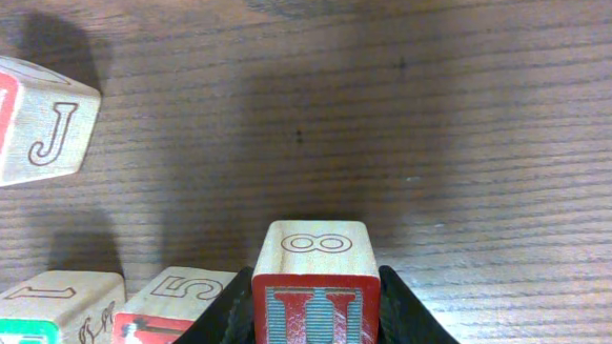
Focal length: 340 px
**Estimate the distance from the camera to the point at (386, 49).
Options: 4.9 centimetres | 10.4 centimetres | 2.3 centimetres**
10.4 centimetres

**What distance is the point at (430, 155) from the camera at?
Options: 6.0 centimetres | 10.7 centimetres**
10.7 centimetres

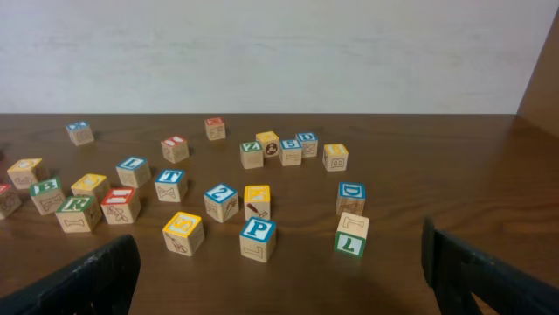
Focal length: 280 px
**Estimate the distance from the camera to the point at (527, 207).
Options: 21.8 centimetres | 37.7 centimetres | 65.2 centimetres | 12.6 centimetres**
37.7 centimetres

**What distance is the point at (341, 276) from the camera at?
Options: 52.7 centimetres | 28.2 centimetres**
28.2 centimetres

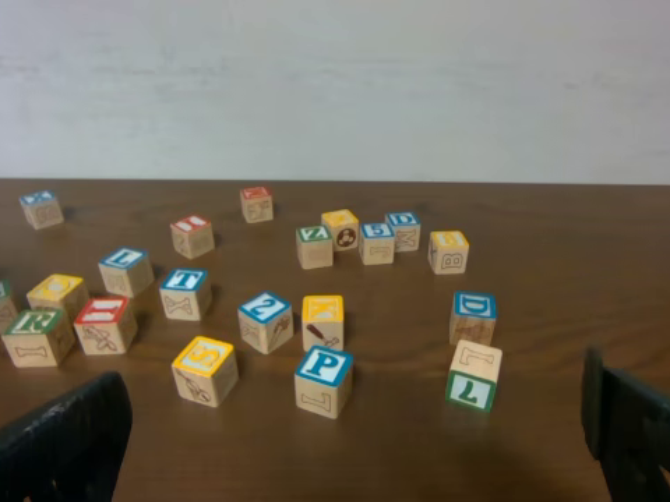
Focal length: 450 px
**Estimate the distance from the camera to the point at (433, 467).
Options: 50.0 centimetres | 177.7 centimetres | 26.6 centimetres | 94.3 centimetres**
26.6 centimetres

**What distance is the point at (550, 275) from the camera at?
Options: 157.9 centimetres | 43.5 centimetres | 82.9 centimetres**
43.5 centimetres

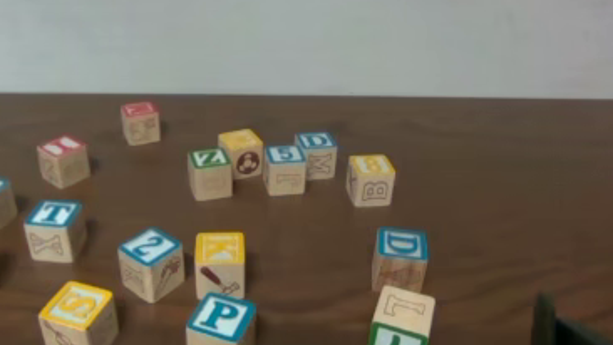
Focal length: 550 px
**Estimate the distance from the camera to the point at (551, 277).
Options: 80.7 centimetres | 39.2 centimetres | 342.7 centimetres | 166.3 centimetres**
39.2 centimetres

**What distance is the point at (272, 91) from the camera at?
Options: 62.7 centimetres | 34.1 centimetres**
62.7 centimetres

